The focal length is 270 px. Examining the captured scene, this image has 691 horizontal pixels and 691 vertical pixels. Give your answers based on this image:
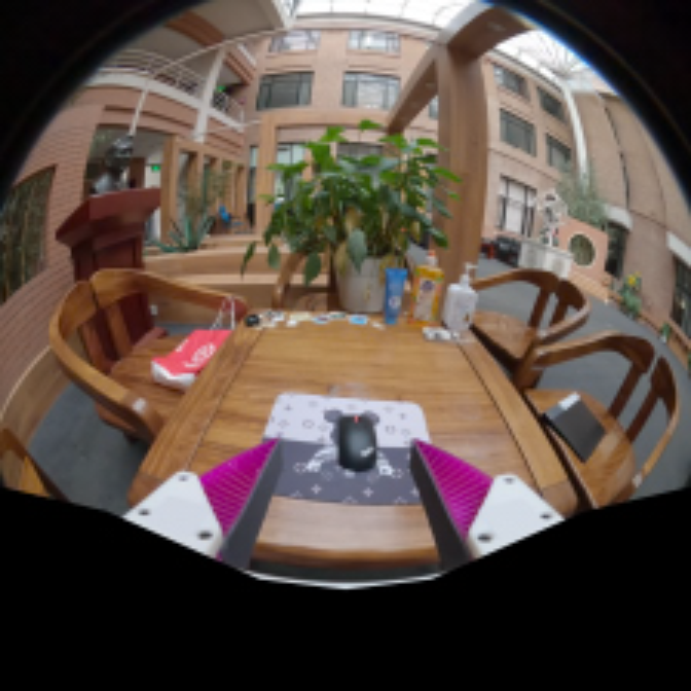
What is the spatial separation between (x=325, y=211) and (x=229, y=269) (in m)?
1.51

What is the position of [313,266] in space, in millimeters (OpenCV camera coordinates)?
(-136, -323, 1082)

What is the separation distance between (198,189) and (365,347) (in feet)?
20.79

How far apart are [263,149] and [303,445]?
5.09m

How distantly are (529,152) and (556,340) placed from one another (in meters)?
8.54

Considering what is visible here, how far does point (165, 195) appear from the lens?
385.5 centimetres

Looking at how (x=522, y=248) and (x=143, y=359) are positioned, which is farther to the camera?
(x=522, y=248)

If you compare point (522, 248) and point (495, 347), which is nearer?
point (495, 347)

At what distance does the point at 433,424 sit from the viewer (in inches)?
17.01

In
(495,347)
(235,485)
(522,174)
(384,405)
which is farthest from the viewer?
(522,174)

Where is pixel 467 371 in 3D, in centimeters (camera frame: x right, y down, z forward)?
(28.1, 6.2, 58.0)

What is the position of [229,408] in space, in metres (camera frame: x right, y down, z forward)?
(-0.200, 0.110, 0.427)

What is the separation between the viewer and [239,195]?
6.13m

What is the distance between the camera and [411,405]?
0.47 meters

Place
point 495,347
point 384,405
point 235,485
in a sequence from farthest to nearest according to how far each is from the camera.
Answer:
point 495,347 → point 384,405 → point 235,485

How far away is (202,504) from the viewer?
0.258 ft

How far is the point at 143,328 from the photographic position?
4.837ft

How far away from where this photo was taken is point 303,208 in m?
1.14

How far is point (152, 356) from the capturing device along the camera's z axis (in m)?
0.84

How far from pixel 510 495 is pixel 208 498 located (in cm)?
12.2

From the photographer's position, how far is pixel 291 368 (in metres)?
0.55

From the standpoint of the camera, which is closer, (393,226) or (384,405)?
(384,405)

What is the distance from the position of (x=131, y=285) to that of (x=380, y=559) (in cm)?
120.9
